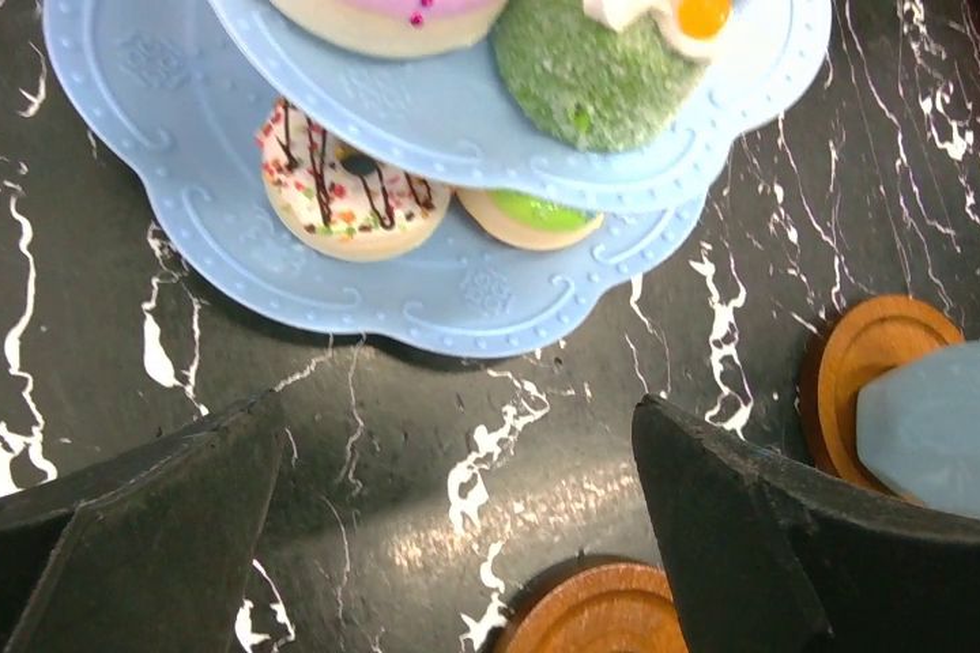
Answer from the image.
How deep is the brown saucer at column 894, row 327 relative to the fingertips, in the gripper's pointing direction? 107 mm.
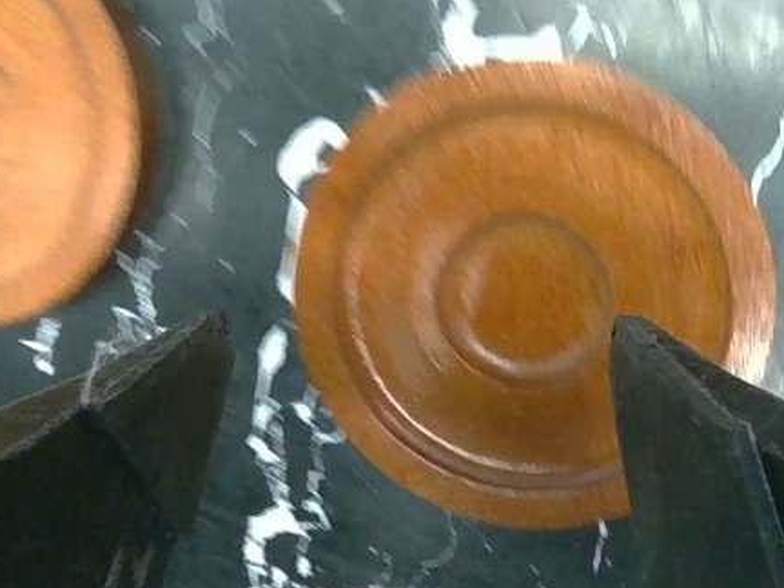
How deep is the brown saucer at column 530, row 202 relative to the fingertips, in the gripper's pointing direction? 37 mm.
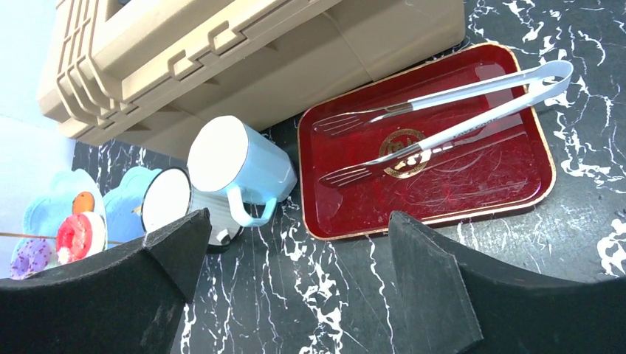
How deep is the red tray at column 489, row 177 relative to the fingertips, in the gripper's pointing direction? 107 mm.
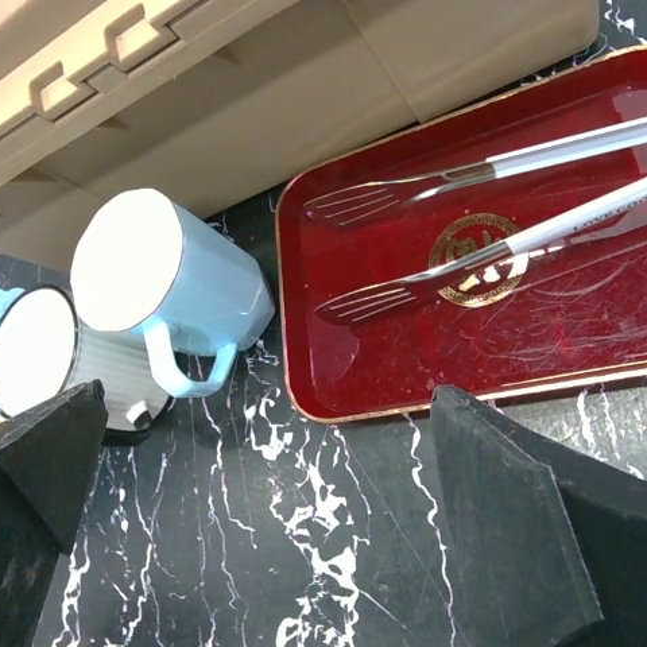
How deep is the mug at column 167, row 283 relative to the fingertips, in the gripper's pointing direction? 127 mm.
